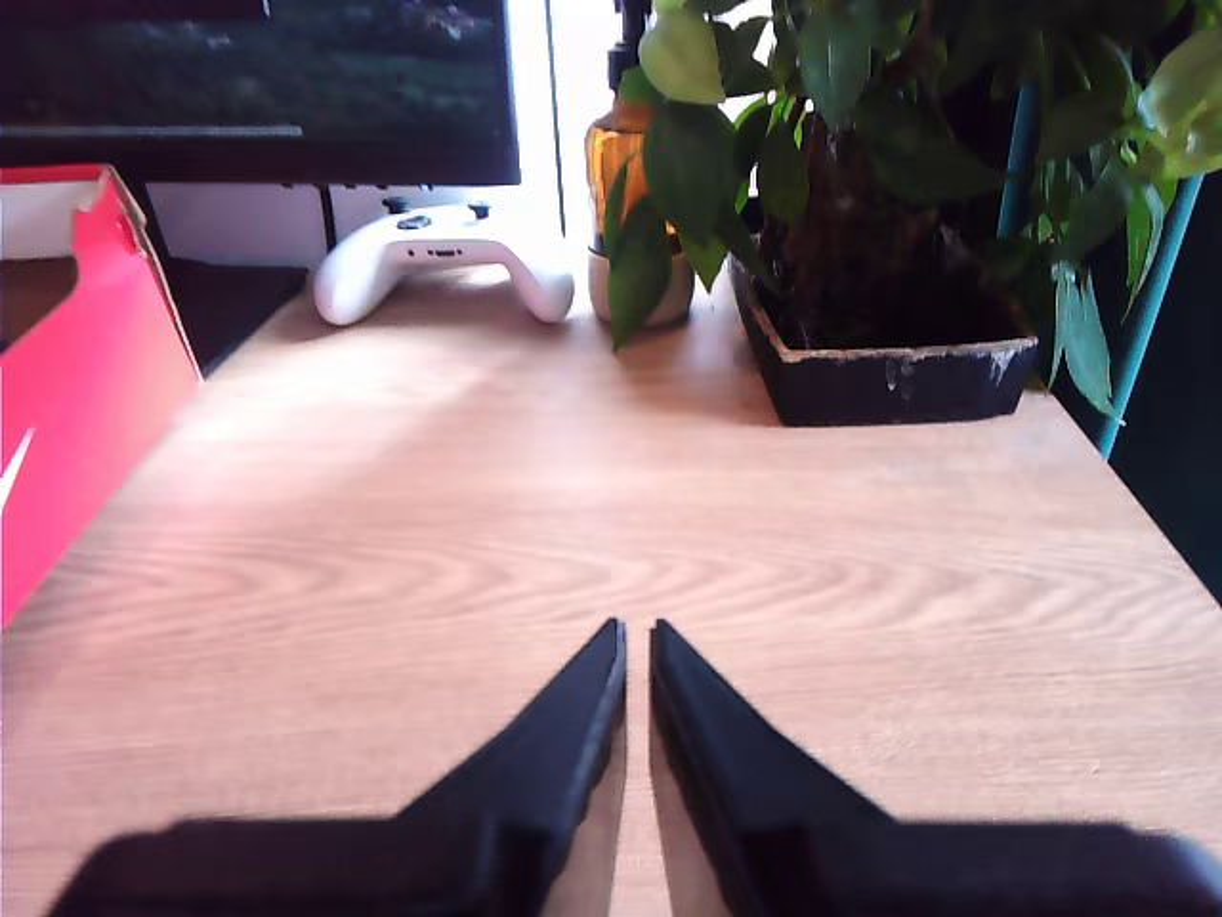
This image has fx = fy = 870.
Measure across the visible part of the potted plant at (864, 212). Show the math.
True size ≈ 25.9 cm
Opposite edges: (608, 212), (1165, 212)
Size in the image = 1165 − 608 = 557 px
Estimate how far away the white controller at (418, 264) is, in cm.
53.9
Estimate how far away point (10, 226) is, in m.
0.392
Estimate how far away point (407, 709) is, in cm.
29.0
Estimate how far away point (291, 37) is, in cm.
37.4
